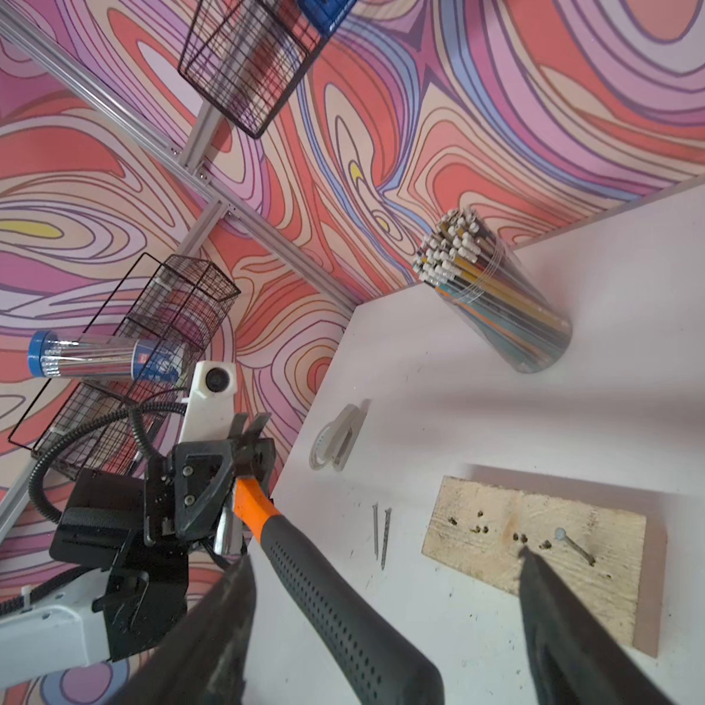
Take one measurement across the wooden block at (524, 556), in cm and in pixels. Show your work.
Physical size ≈ 19.8 cm
Endpoints: (425, 537), (640, 580)
Size in the image = √((640 - 425)² + (580 - 537)²) = 219 px
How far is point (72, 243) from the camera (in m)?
0.67
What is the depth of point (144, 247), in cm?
73.5
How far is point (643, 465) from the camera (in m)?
0.34
